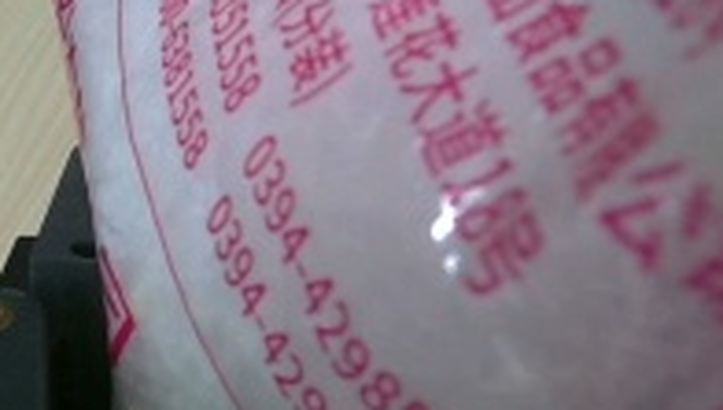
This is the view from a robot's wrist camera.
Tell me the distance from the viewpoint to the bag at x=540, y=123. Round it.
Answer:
2 in from the camera.
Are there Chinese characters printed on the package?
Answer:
Yes, there are.
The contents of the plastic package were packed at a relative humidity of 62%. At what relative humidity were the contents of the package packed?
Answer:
They were packed at a relative humidity of 62%.
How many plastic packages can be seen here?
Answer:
There is one plastic package in view.
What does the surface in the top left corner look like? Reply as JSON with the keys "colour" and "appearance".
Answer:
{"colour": "light beige", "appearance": "pale and faintly streaked, like light wood"}
